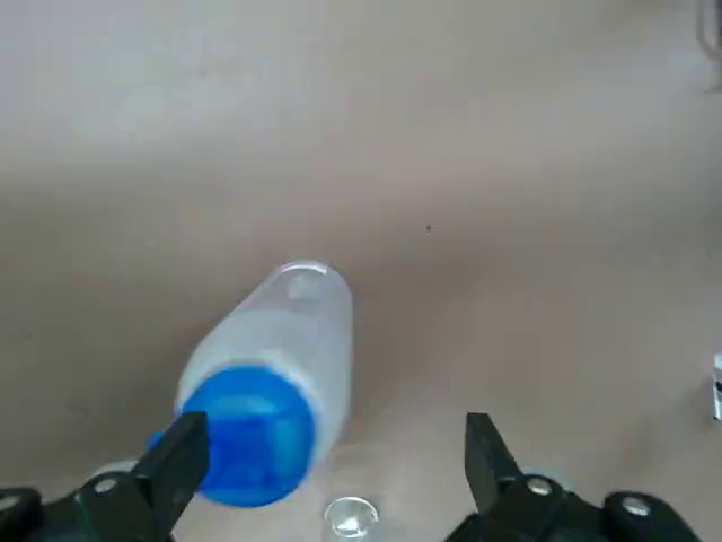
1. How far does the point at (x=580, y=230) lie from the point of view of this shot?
42 centimetres
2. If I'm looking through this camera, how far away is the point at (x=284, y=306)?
27 centimetres
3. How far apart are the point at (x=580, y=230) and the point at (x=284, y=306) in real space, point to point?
31 centimetres
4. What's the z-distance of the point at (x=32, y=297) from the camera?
41 centimetres
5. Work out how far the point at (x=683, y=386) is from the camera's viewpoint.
46 centimetres
